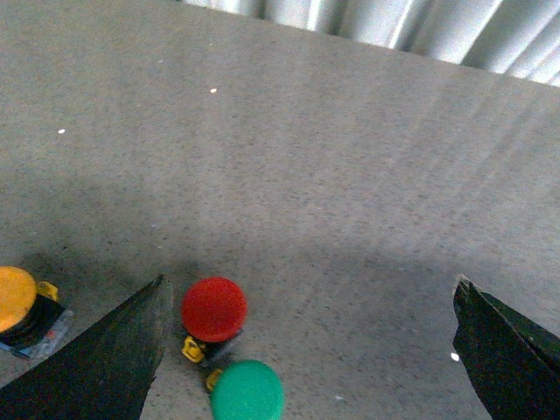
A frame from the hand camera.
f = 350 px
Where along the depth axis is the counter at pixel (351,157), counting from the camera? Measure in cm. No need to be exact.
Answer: Its depth is about 39 centimetres.
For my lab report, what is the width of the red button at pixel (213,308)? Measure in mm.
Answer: Around 37 millimetres, I'd say.
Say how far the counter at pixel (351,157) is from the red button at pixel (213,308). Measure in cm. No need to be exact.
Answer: Around 26 centimetres, point to point.
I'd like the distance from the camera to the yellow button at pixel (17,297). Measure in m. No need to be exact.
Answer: Roughly 0.18 metres from the viewpoint.
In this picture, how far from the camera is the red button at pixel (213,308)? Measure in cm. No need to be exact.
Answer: It's about 20 centimetres away.
